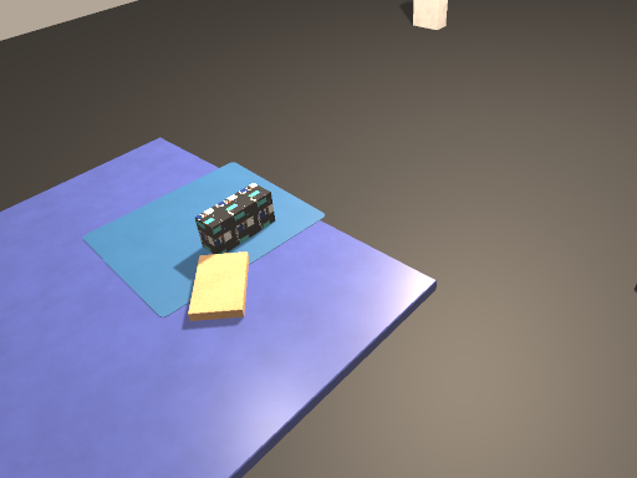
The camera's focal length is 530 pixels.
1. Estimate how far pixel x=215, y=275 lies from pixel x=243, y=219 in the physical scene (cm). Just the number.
15
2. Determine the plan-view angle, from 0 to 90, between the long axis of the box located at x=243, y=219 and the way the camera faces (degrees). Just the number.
47
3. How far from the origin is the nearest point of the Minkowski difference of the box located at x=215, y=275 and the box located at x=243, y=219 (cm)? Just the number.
1
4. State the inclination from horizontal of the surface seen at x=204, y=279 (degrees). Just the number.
0
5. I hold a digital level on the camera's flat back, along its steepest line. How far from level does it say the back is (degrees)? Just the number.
51
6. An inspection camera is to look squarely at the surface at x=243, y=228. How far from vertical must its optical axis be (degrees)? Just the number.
90
